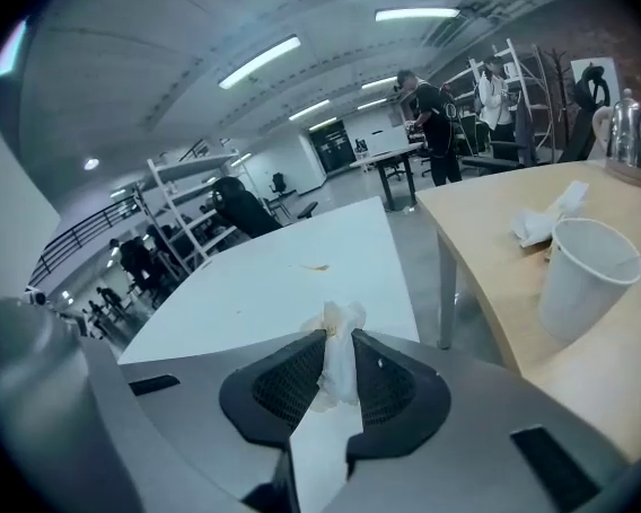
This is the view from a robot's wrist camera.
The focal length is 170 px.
Depth to the point at (283, 232), please. [inches] Digits only. 20
The point at (306, 246) or the tissue at (335, 370), farther from camera? point at (306, 246)
Is the point at (485, 241) nearer than 3 inches to the camera or not? Write 1 for yes and 0 for no. 0
